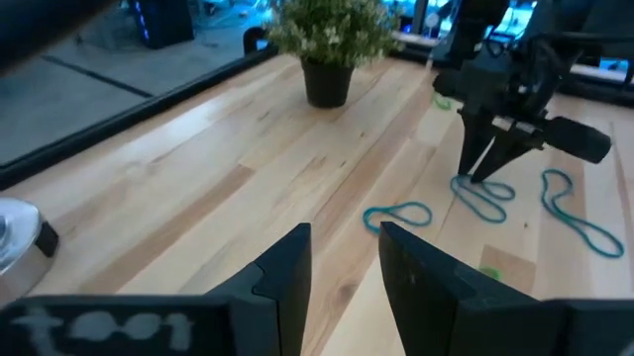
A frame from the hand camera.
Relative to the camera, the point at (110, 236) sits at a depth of 317 mm.
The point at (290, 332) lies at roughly 67 mm from the camera.
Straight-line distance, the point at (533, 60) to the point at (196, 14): 3926 mm.
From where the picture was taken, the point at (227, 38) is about 3354 mm away.
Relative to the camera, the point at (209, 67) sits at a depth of 2747 mm.
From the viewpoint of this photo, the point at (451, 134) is 474 mm away.
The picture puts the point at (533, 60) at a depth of 314 mm.
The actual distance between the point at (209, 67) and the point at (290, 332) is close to 3013 mm.
